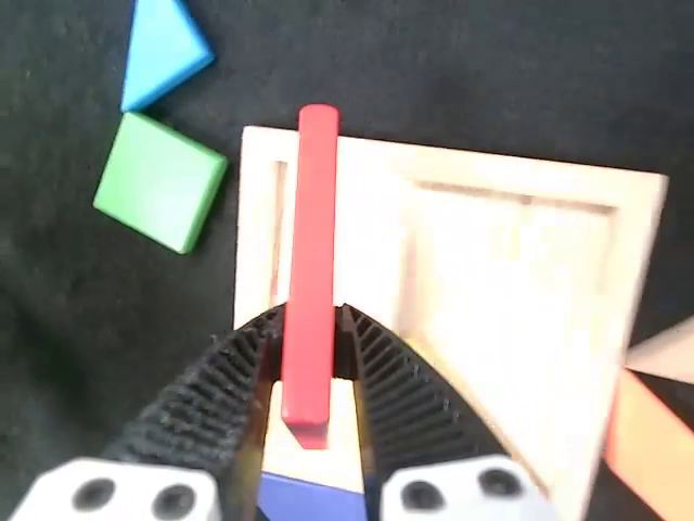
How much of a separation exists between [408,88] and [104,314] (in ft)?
0.448

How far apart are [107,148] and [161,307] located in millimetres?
59

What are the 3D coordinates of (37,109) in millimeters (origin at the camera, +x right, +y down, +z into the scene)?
(-106, -50, 173)

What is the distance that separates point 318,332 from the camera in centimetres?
10.7

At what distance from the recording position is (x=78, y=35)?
0.539ft

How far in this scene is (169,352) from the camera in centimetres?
18.5

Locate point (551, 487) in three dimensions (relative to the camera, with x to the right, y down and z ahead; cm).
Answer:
(7.1, 7.9, 16.6)

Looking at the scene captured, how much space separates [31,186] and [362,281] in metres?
0.125

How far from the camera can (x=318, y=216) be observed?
4.45 inches

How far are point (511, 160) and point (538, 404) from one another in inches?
3.13

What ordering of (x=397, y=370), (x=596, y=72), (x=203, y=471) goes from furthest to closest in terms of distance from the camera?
(x=596, y=72), (x=397, y=370), (x=203, y=471)

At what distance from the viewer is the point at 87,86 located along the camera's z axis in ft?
0.550

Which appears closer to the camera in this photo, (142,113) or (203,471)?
(203,471)

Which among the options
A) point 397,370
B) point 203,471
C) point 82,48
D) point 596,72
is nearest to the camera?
point 203,471

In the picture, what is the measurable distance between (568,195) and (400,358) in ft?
0.254

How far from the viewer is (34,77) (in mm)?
170

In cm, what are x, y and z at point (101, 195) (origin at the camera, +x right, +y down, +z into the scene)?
(-8.1, -1.9, 16.8)

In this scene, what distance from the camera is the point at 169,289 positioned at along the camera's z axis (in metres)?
0.180

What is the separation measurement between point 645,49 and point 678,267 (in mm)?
64

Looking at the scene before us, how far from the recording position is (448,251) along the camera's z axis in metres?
0.157

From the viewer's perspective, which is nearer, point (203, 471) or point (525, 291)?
point (203, 471)

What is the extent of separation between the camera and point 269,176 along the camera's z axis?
0.525 ft

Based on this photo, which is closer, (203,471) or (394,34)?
(203,471)
